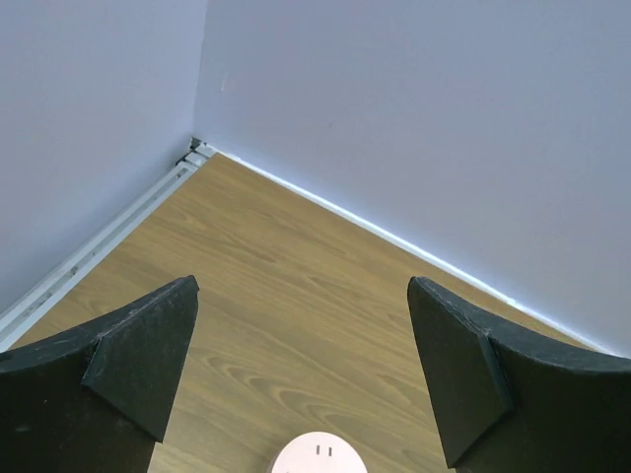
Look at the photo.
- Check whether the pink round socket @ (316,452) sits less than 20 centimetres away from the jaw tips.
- no
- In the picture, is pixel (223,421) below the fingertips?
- yes
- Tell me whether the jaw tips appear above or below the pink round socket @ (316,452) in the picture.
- above
